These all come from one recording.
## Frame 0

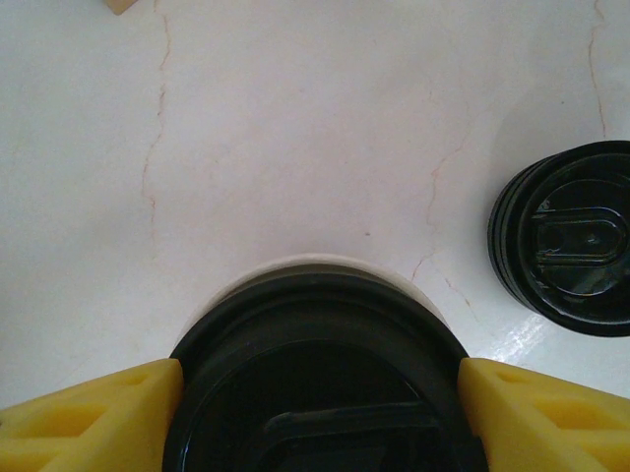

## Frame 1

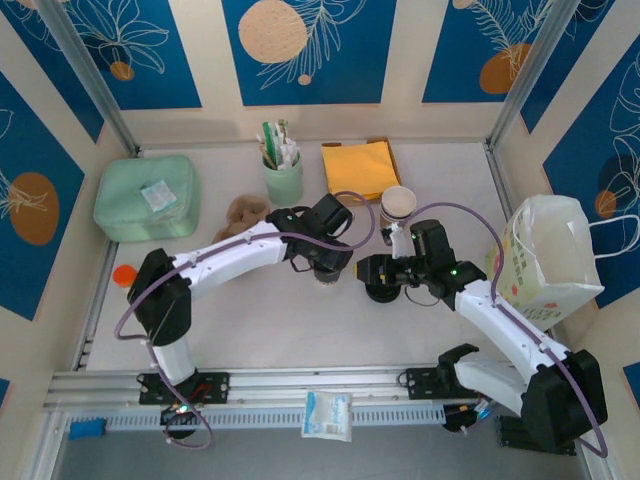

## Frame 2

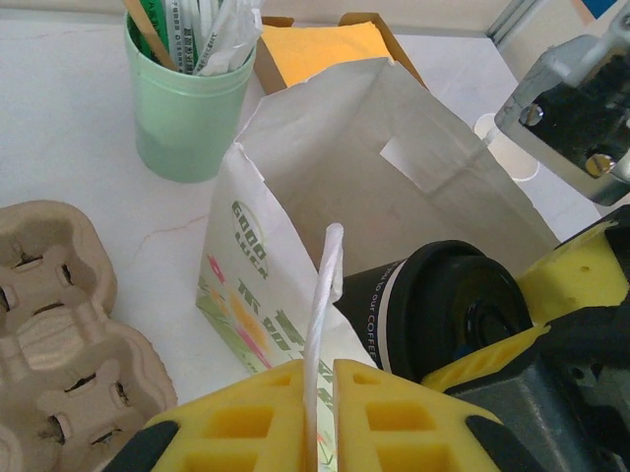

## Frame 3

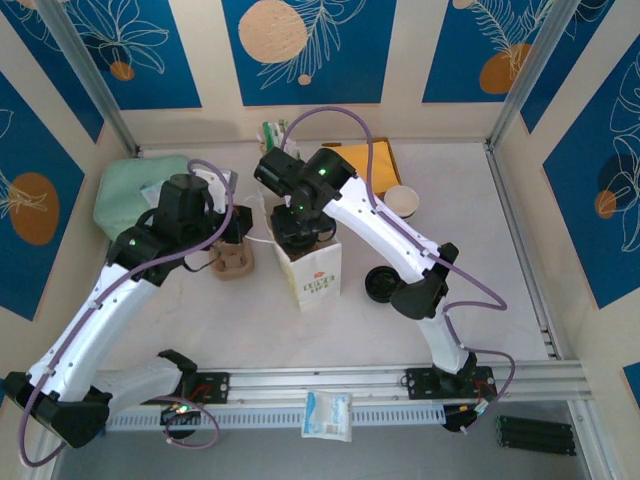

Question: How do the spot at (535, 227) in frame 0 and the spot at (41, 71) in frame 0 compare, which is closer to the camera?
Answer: The spot at (535, 227) in frame 0

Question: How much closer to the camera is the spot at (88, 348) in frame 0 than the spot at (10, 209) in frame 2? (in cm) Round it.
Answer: 7 cm

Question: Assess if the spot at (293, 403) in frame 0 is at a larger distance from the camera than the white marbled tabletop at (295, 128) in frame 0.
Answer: No

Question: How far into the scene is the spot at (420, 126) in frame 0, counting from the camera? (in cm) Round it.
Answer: Approx. 22 cm

